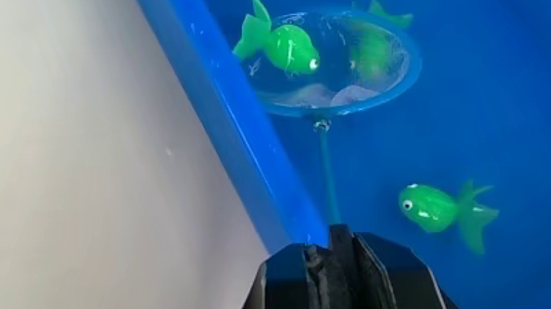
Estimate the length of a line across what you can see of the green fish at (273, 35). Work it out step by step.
Real size ≈ 3.1 cm
Endpoints: (242, 25), (315, 49)
Size in pixels = sqrt((315 - 242)^2 + (49 - 25)^2) = 77 px
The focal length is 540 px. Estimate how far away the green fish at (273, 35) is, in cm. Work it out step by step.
Distance = focal length * real size / size in pixels = 540 * 3.1 / 77 = 21.7 cm
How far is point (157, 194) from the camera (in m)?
0.215
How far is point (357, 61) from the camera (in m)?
0.219
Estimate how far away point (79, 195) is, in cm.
21.0
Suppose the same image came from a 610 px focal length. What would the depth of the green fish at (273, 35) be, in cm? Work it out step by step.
Distance = focal length * real size / size in pixels = 610 * 3.1 / 77 = 24.6 cm
